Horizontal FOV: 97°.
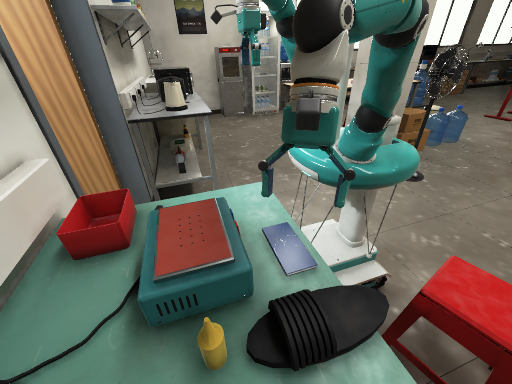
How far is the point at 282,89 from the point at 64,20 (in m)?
4.41

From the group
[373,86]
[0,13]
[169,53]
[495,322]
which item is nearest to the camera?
[373,86]

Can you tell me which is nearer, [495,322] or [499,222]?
[495,322]

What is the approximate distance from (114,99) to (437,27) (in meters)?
8.19

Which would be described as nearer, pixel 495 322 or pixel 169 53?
pixel 495 322

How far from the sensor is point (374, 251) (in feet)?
4.19

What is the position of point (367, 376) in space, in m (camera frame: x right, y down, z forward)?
(0.155, 0.256, 0.316)

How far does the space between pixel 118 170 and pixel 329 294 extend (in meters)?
1.78

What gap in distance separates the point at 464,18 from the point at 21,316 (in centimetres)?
964.2

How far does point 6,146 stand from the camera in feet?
1.67

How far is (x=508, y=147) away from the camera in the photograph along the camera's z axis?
10.038ft

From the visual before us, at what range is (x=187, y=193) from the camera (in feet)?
7.51

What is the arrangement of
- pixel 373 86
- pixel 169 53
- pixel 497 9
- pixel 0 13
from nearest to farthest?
1. pixel 373 86
2. pixel 0 13
3. pixel 169 53
4. pixel 497 9

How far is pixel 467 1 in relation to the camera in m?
5.92

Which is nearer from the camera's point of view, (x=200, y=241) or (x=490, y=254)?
(x=200, y=241)

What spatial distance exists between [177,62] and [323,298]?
17.307 ft

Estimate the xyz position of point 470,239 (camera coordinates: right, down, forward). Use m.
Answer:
(1.537, 0.340, 1.633)

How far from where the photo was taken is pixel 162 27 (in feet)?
13.84

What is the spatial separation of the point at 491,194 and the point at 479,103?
197.07 inches

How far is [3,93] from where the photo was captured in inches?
20.88

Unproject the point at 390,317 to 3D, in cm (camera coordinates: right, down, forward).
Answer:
(69.5, 64.9, 117.7)

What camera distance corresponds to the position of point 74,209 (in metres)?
0.56

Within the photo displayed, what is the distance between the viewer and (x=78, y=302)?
0.42m
